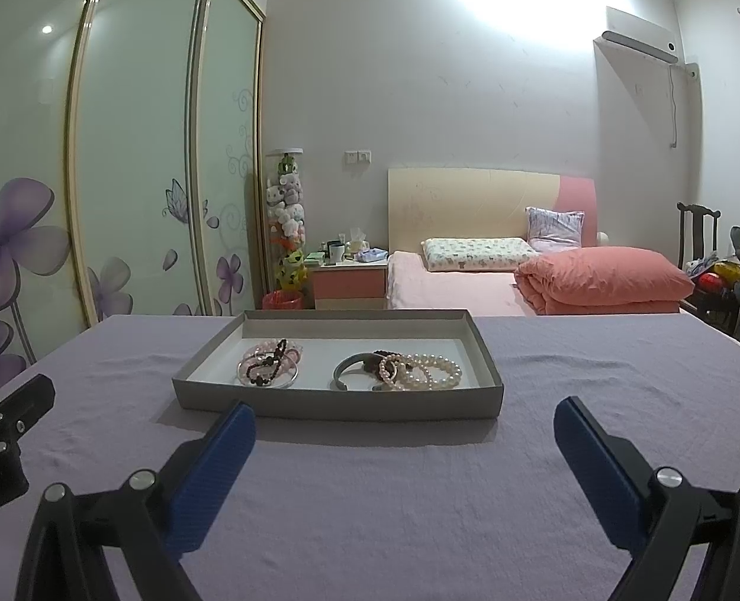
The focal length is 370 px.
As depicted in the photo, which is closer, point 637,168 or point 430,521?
point 430,521

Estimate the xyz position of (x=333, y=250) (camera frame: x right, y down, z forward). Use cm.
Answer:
(-22.7, -30.3, 220.1)

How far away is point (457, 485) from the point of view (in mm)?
233

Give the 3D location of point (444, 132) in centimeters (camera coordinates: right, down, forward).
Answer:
(46.0, -108.2, 212.4)

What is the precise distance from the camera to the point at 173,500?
0.205 feet

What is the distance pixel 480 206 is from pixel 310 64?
58.59 inches

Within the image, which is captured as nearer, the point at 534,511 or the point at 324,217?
the point at 534,511

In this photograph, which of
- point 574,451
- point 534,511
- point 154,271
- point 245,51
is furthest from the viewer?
point 245,51

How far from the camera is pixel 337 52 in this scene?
2.000 m

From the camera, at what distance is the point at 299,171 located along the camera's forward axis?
2.257m

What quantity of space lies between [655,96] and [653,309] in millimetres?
2108

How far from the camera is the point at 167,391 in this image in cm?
36.2

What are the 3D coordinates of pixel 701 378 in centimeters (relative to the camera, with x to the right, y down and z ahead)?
(40.5, 9.8, 30.1)

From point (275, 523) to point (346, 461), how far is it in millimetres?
80

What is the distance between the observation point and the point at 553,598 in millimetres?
131

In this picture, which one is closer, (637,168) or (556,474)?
(556,474)

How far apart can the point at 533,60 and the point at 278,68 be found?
1.729 meters

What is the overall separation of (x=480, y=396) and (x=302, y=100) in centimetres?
236.1

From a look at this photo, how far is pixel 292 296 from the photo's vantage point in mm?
2182

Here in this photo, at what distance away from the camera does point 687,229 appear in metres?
1.833

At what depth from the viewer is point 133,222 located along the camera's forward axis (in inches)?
43.47

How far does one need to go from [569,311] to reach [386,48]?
1980mm

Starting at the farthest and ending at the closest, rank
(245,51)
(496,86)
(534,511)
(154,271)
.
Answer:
(496,86) > (245,51) > (154,271) > (534,511)
